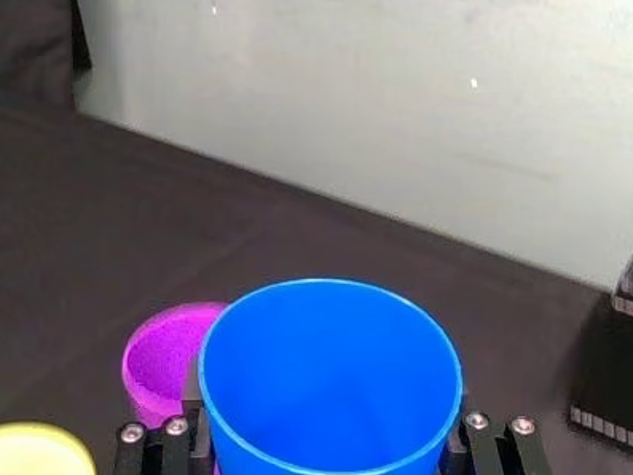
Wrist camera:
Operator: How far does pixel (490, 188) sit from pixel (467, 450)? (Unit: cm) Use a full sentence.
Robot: The straight-line distance between pixel (467, 450) and pixel (490, 188) is 63.7 cm.
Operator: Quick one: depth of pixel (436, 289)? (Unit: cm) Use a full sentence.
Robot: From the lens, pixel (436, 289) is about 44.6 cm away.
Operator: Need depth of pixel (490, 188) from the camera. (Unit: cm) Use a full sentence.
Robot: The distance between the lens and pixel (490, 188) is 76.2 cm.
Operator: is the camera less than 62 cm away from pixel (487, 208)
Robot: No.
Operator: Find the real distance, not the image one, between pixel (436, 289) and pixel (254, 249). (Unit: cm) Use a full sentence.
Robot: The segment joining pixel (436, 289) and pixel (254, 249) has a length of 13.9 cm.
